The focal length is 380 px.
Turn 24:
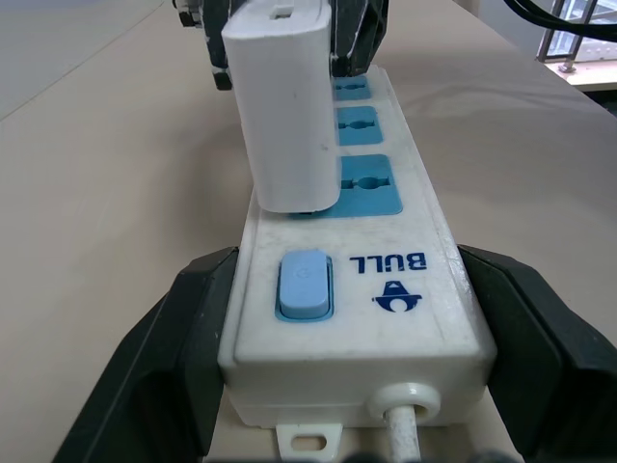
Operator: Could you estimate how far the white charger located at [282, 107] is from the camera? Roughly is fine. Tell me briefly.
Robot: Approximately 8 cm.
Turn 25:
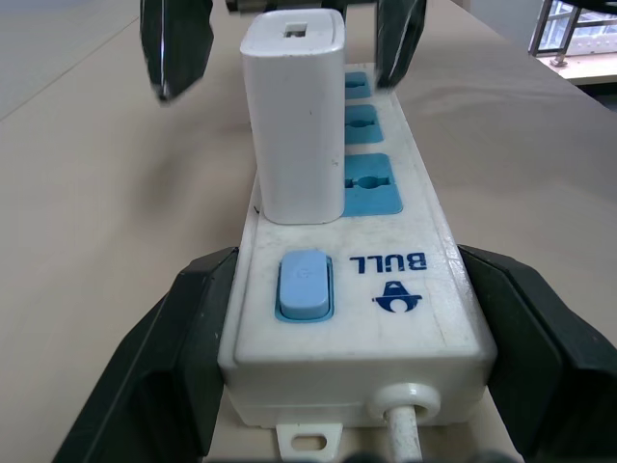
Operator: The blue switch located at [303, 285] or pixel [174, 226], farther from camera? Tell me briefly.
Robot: Pixel [174, 226] is deeper.
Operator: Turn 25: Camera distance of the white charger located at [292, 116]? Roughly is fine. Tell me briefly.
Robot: Looks like 9 cm.
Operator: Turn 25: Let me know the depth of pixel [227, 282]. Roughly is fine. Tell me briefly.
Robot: Maybe 9 cm.
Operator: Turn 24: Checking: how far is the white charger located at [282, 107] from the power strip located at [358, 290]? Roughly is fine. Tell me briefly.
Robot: The distance is about 4 cm.
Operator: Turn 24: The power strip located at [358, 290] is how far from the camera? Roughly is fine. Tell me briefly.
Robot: Its depth is about 9 cm.
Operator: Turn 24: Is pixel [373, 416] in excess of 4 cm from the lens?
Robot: Yes
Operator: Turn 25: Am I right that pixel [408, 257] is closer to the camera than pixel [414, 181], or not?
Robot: Yes
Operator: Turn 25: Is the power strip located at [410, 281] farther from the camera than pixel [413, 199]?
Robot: No
